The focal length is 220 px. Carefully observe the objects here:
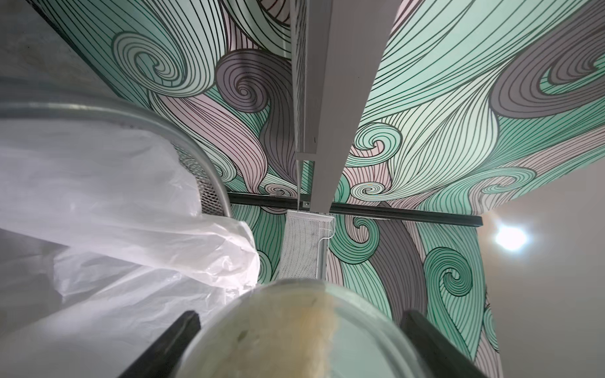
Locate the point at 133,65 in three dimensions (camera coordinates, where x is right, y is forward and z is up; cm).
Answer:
(-27.7, 35.9, 18.9)

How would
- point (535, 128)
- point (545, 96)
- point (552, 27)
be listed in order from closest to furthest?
point (552, 27)
point (545, 96)
point (535, 128)

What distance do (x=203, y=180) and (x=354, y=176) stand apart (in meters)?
0.506

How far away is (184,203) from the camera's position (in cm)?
15.6

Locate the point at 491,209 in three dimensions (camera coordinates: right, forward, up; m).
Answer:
(0.605, 0.721, -0.061)

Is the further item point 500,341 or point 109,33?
point 500,341

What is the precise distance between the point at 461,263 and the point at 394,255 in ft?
0.729

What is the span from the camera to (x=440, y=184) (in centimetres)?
60.6

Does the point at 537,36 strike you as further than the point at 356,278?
No

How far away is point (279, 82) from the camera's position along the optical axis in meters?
0.370

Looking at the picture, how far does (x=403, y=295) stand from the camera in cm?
70.8

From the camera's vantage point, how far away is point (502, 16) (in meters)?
0.262

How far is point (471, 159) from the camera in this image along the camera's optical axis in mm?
501

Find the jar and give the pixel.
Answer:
[294, 333]

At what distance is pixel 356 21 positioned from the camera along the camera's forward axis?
0.126 meters

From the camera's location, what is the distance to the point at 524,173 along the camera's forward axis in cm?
53.6

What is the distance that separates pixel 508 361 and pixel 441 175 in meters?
0.553

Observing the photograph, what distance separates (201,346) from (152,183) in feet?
0.334
